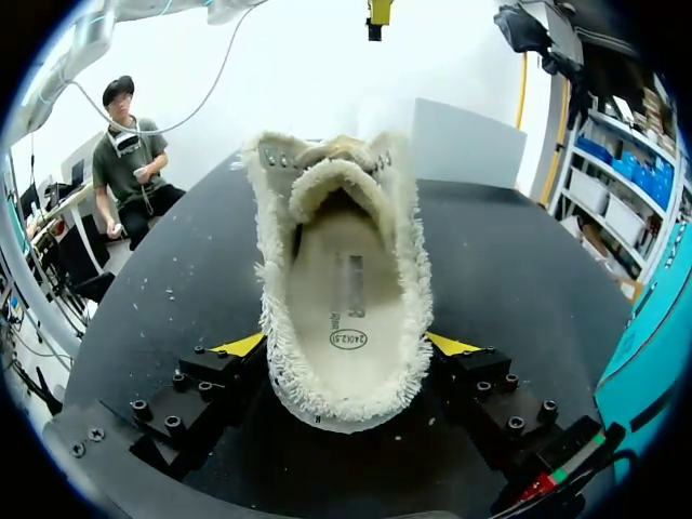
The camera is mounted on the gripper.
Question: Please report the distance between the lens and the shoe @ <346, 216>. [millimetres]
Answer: 154 millimetres

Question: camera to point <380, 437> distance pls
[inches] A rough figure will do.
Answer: 3 inches

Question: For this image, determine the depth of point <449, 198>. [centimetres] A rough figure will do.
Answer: 31 centimetres

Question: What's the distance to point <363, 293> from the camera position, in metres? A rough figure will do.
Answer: 0.12 metres

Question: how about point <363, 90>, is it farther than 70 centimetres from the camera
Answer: yes

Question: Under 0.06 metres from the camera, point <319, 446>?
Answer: no

